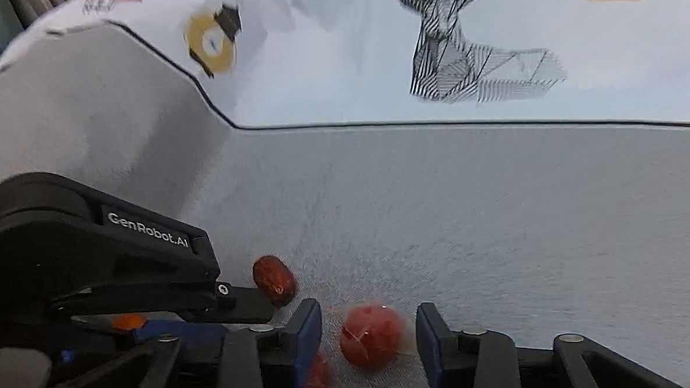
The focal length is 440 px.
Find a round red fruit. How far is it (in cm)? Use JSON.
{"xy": [370, 336], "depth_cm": 19.4}
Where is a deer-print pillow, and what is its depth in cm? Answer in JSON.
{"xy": [460, 10], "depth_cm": 34.3}
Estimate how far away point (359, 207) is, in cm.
28.0
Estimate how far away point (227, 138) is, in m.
0.358
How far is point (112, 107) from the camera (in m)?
0.262
